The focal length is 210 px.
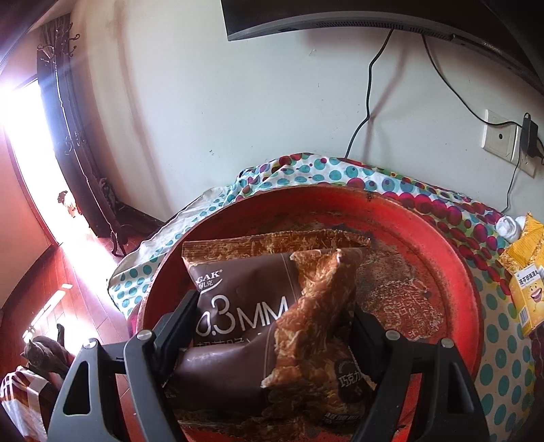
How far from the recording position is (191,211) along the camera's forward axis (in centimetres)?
63.8

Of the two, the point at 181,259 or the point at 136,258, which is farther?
the point at 136,258

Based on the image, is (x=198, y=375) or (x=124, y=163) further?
(x=124, y=163)

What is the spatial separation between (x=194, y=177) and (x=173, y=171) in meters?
0.150

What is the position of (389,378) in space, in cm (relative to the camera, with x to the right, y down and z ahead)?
(4.0, 4.8, 4.8)

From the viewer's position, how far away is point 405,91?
0.860 ft

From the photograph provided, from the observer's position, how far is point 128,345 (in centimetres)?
5.9

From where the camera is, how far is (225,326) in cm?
8.8

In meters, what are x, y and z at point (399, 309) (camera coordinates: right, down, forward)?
(0.129, 0.073, 0.168)

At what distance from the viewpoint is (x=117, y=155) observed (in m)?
1.154

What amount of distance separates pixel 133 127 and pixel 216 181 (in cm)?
64.1

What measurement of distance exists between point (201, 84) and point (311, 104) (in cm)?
35.4

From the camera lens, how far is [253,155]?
1.868 feet

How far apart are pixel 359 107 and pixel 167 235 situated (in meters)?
0.590

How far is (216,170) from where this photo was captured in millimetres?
697

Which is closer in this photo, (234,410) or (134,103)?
(234,410)

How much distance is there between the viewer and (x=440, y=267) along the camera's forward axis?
0.585ft

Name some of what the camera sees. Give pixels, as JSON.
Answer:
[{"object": "red tray", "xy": [452, 272]}]
